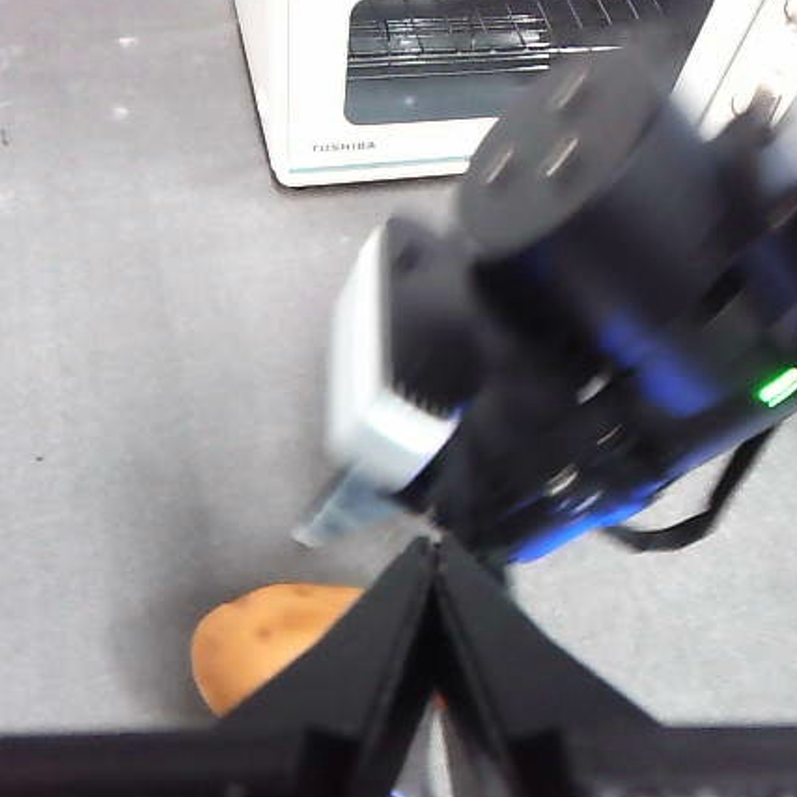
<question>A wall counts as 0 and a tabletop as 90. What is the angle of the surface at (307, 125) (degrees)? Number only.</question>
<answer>1</answer>
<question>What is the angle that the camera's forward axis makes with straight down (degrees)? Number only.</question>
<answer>30</answer>
